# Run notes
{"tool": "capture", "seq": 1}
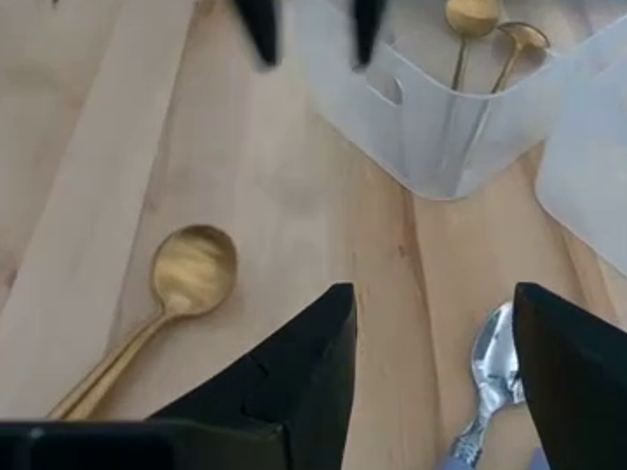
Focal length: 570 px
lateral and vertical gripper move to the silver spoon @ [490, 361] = 33 mm to the right / 92 mm down
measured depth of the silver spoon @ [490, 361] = 243 mm
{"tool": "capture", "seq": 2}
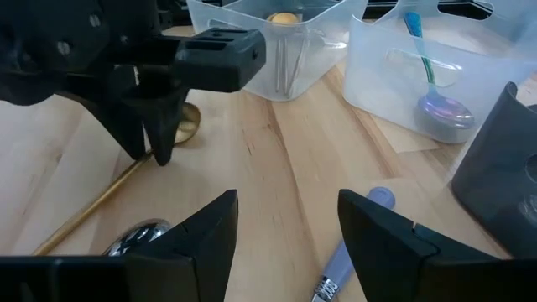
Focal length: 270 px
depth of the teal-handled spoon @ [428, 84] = 219 mm
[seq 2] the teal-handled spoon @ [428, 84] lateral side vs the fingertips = right
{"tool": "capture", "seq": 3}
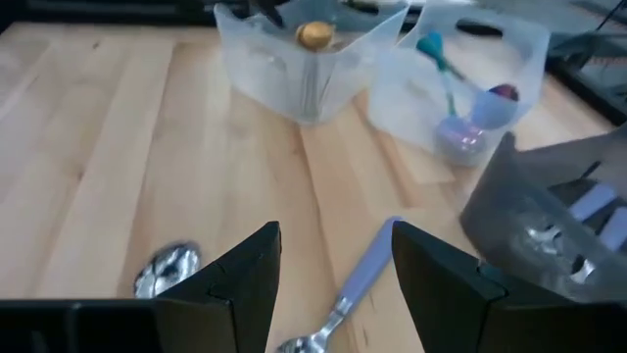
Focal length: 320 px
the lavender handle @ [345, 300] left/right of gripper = right
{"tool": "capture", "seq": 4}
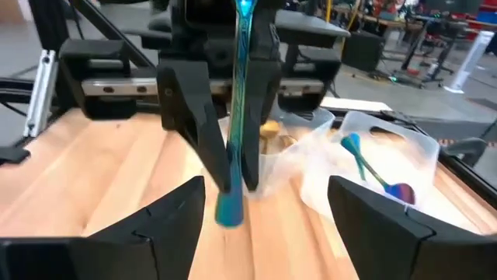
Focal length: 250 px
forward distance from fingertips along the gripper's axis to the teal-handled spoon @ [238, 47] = 55 mm
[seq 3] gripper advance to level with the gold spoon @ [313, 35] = 345 mm
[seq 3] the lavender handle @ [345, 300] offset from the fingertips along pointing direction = 65 mm
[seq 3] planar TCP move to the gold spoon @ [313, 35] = 8 mm to the left / 83 mm up
